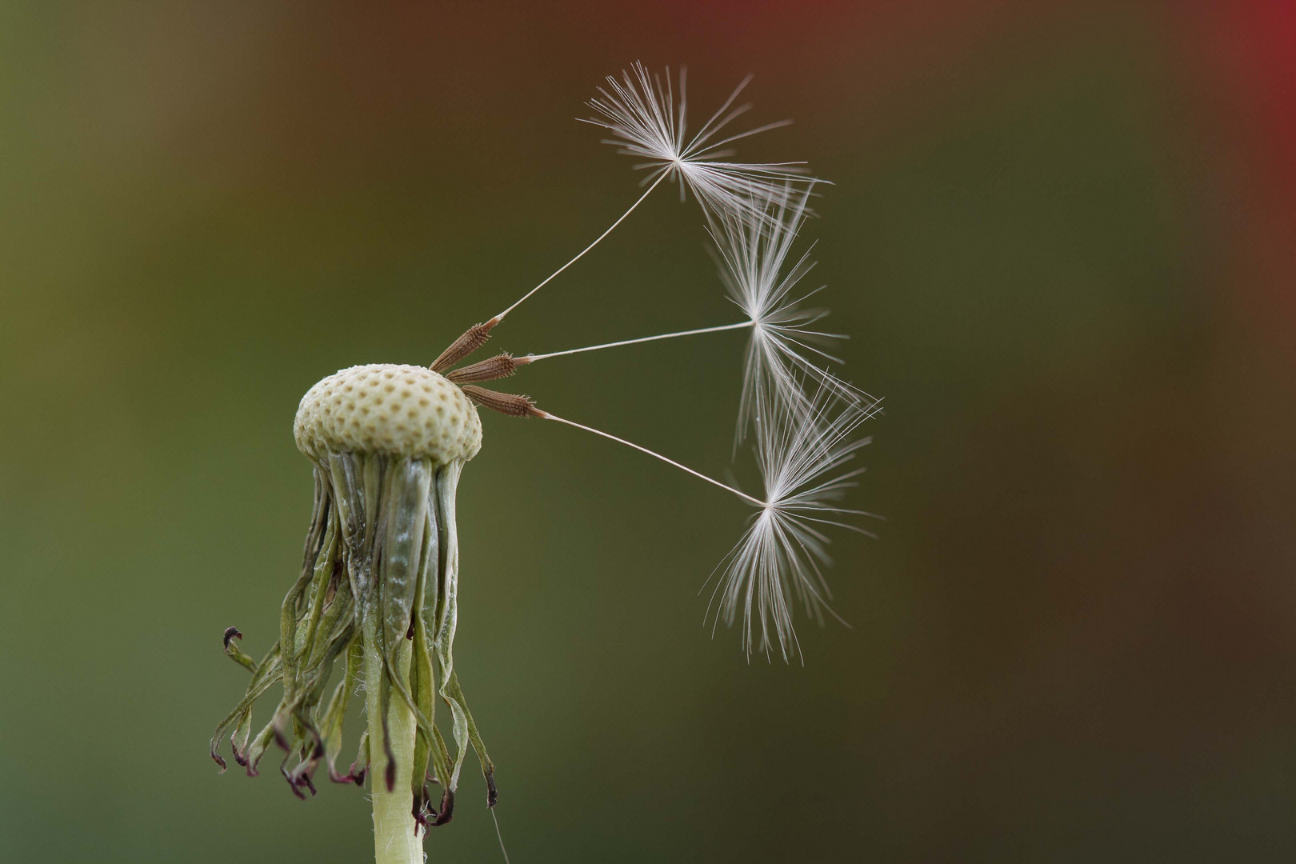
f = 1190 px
From the image, estimate how long the feathery pappus bristle at pixel 792,520 really is. I need it in cm. Just the number.
Answer:
1.3
Measure the width of the dandelion seed at pixel 678,159 from the image. I need it in cm. Just the number.
Answer:
0.8
What depth would a depth sensor at the camera report for the feathery pappus bristle at pixel 792,520 (cm)? Just the number.
Answer:
5.5
Determine the distance from the thin white filament at pixel 643,340 to the feathery pappus bristle at pixel 792,520. I need it in cm. Just the number.
Answer:
1.5
The dandelion seed at pixel 678,159, length end to end (cm)? Just the number.
Answer:
2.0
